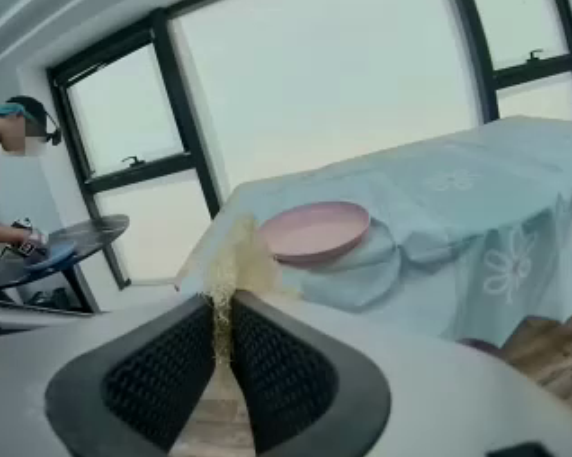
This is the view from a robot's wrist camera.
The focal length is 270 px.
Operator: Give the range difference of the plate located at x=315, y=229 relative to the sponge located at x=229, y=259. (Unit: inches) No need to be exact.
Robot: approximately 21 inches
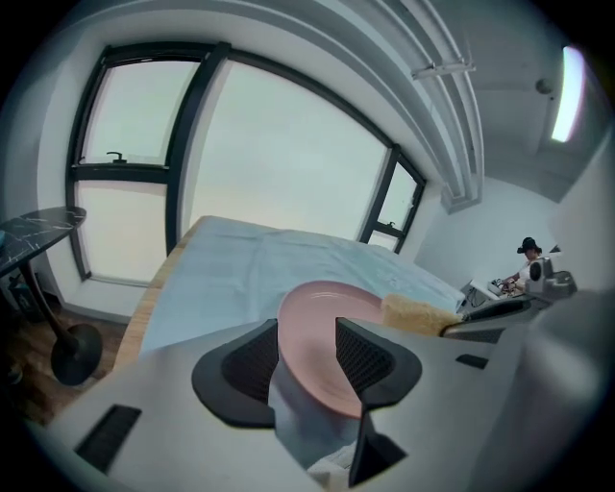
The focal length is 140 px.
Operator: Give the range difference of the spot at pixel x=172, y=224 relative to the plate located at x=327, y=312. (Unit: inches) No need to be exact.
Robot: approximately 17 inches
